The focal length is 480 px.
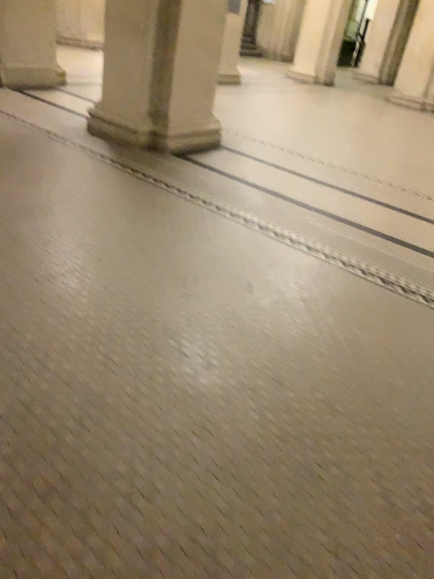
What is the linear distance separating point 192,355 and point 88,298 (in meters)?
0.57

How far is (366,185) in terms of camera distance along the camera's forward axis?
14.4 feet

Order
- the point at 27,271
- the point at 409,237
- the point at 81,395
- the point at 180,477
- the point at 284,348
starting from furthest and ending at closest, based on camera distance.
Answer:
1. the point at 409,237
2. the point at 27,271
3. the point at 284,348
4. the point at 81,395
5. the point at 180,477

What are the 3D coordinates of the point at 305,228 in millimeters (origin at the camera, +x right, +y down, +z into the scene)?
(617, -380, 3340)

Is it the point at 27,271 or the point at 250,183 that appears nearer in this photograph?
the point at 27,271

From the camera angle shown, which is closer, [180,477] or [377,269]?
[180,477]

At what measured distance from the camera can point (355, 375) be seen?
77.6 inches

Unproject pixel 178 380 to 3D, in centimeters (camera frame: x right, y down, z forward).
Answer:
(-14, 36, 177)

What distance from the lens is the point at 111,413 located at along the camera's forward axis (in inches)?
62.1

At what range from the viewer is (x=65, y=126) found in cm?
445

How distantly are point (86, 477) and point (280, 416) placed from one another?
69 cm

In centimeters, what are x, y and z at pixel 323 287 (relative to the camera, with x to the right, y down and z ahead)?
(58, 2, 261)

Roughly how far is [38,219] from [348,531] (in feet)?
7.31

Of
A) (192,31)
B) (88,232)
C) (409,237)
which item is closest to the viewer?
(88,232)

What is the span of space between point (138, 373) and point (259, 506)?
2.13 ft

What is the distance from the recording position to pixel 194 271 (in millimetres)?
2504

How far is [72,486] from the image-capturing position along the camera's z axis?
4.34 feet

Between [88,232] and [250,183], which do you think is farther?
[250,183]

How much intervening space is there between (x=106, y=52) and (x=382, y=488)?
4.10m

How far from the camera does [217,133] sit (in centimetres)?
495

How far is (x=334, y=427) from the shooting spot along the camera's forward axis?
1696mm

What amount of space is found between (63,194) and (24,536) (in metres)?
2.34

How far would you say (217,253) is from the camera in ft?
8.96
